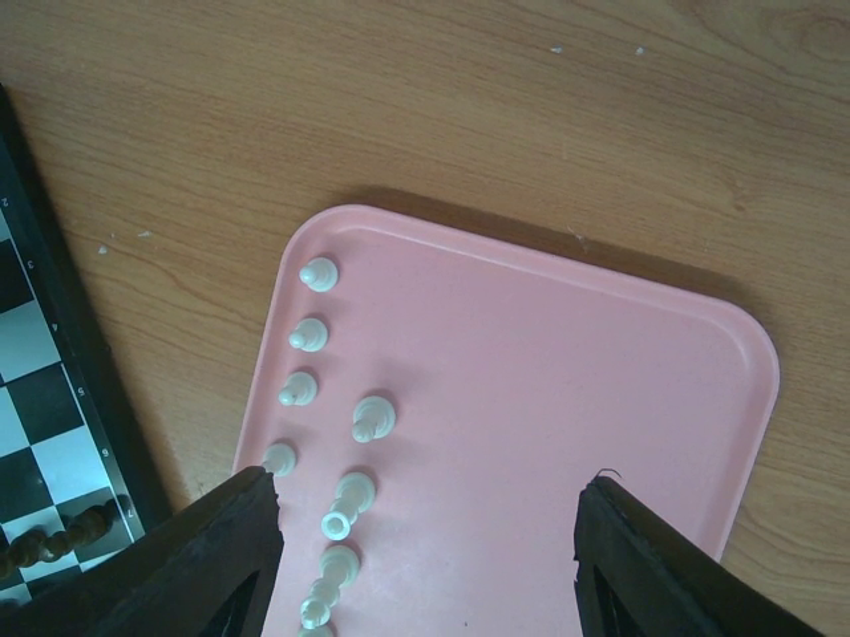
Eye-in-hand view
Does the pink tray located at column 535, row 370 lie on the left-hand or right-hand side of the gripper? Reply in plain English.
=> The lateral correction needed for the pink tray is to the right.
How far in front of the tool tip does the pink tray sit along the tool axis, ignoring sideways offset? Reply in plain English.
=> The approach depth from the fingertips to the pink tray is about 13.3 cm.
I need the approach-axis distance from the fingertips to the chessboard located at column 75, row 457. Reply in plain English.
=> The forward distance from the fingertips along the approach axis to the chessboard located at column 75, row 457 is 12.1 cm.
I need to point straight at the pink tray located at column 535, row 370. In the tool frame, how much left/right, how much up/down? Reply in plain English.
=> To center the pink tray located at column 535, row 370 on the tool axis, the gripper moves 4.7 cm to the right and 5.3 cm down.
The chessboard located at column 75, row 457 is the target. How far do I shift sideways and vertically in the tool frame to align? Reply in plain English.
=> The in-plane displacement from the gripper axis to the chessboard located at column 75, row 457 amounts to 17.4 cm to the left and 9.8 cm down.
